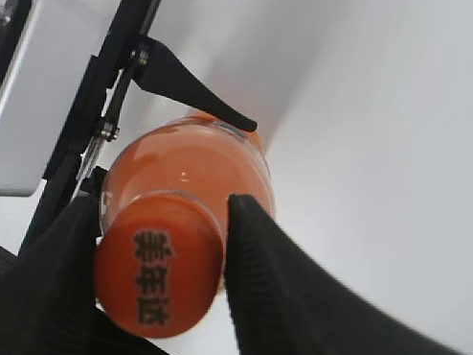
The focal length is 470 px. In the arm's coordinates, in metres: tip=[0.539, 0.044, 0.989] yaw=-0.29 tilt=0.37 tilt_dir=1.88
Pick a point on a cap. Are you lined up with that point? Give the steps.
Cap: pixel (158, 277)
Spot straight below the gripper: (164, 232)
Gap right in the image ≈ 0.003 m
Gap up in the image ≈ -0.002 m
Image right, in the arm's axes = (cos(yaw), sin(yaw)) = (cos(-0.29), sin(-0.29)) = (0.958, -0.286)
Image up, in the arm's axes = (-sin(yaw), cos(yaw)) = (0.286, 0.958)
Move = gap right × image right + gap up × image up = 0.003 × (0.958, -0.286) + (-0.002) × (0.286, 0.958) = (0.002, -0.003) m
Goal = tip + move = (0.539, 0.044) + (0.002, -0.003) = (0.541, 0.041) m
Length of the move = √(0.002² + (-0.003)²) = 0.004 m
Lined up (within 0.02 m)? 0.004 < 0.02, so yes
